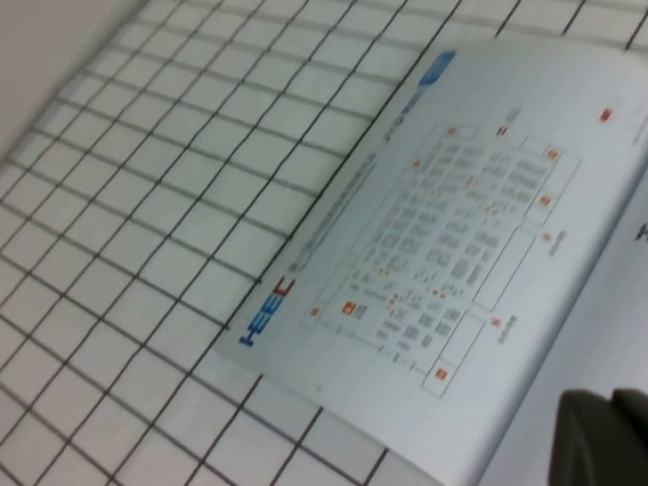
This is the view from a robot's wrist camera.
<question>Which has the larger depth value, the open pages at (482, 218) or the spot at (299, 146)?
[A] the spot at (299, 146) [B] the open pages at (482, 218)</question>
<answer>A</answer>
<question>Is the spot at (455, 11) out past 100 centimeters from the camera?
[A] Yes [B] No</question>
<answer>B</answer>
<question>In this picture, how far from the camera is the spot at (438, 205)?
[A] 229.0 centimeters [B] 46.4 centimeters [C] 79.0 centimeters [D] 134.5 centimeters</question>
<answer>B</answer>
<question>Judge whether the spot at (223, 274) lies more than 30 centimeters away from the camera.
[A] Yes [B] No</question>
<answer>A</answer>
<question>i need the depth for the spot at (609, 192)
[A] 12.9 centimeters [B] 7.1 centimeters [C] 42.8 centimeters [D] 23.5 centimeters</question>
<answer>C</answer>
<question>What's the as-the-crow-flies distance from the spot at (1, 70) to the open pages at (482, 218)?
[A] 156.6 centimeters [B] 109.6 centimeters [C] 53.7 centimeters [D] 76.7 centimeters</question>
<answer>C</answer>
